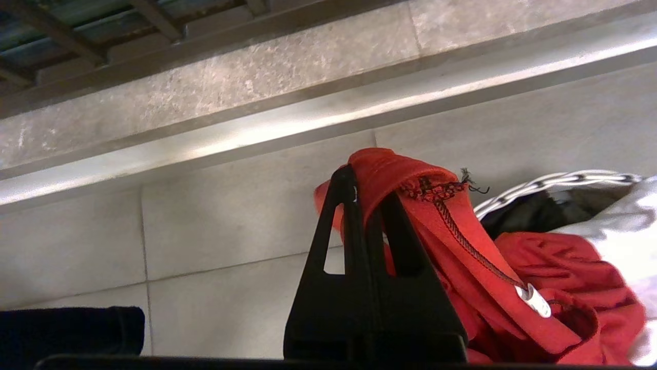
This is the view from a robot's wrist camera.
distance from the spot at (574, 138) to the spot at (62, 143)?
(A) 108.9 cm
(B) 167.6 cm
A
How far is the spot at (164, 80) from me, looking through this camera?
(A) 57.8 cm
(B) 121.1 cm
A
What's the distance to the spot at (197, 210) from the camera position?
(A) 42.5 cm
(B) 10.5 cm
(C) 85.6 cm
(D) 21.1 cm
C
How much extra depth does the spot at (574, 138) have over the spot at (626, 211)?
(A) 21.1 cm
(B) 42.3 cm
B
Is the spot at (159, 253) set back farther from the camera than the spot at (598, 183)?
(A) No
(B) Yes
B
